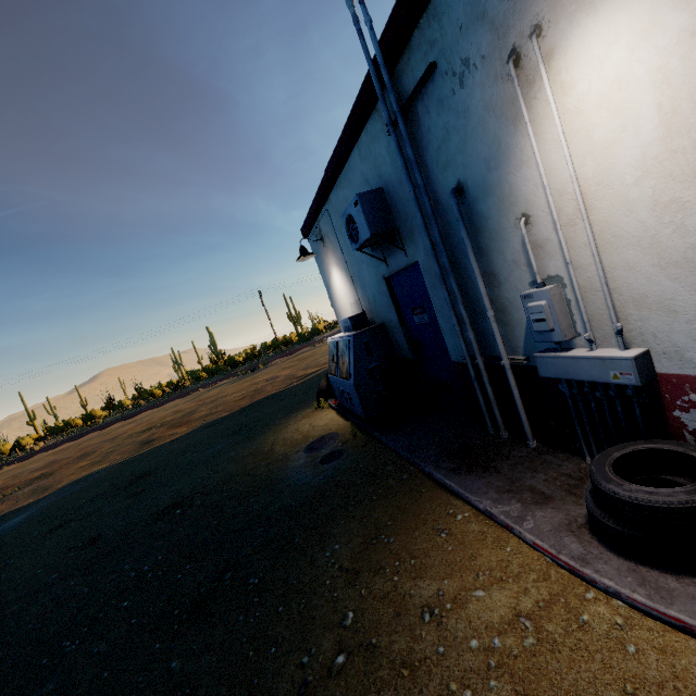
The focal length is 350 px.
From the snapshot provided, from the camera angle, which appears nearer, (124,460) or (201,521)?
(201,521)

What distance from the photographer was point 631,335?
7.55 feet

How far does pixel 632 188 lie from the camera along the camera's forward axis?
200 cm

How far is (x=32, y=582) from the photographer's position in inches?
218

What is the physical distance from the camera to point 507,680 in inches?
67.5

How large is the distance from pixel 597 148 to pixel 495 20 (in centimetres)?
119

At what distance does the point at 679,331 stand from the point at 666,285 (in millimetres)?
282

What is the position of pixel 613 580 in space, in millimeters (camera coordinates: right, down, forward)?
(1459, 1274, 1910)

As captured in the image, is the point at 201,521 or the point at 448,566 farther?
the point at 201,521

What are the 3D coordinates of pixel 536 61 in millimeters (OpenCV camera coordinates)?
(1206, -1832, 2225)

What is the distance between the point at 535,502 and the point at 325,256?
6481 millimetres

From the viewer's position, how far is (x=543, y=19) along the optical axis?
2.10 meters

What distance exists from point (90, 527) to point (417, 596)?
302 inches

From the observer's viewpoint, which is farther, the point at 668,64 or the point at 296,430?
the point at 296,430

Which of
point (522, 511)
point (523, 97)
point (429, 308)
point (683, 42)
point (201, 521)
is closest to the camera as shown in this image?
point (683, 42)

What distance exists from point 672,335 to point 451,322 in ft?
7.32

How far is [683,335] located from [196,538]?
17.8ft

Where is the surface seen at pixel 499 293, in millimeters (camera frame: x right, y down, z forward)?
(1427, -517, 3273)

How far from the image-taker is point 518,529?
250cm

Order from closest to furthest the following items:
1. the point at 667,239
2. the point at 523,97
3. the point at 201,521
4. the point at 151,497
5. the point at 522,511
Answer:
1. the point at 667,239
2. the point at 523,97
3. the point at 522,511
4. the point at 201,521
5. the point at 151,497

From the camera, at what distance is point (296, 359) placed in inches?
1024

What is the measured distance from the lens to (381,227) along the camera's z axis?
4.43 m

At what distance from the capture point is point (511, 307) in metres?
3.20
